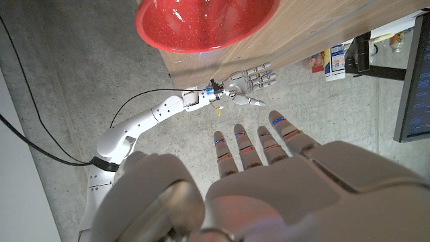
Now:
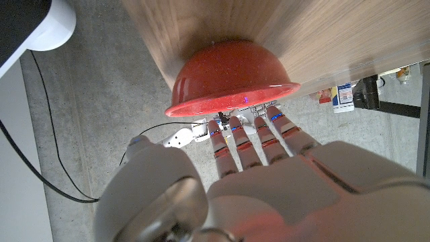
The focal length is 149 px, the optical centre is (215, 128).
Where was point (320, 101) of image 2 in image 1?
[313, 71]
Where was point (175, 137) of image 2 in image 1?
[164, 105]
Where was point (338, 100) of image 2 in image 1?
[330, 68]
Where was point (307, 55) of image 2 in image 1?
out of view
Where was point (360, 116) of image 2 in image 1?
[350, 86]
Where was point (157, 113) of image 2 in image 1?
[146, 82]
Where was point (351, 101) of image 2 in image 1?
[342, 68]
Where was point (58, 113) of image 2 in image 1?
[37, 83]
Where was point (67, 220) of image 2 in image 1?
[62, 191]
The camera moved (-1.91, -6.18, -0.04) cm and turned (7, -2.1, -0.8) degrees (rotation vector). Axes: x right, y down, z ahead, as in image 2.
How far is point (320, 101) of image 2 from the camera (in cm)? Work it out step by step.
Match in image 1: (313, 71)
Lens distortion: small, but non-square pixels can throw off triangulation
Depth ≈ 110.0 cm
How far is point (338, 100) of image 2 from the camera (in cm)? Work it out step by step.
Match in image 1: (330, 68)
Lens distortion: small, but non-square pixels can throw off triangulation
Depth ≈ 96.9 cm
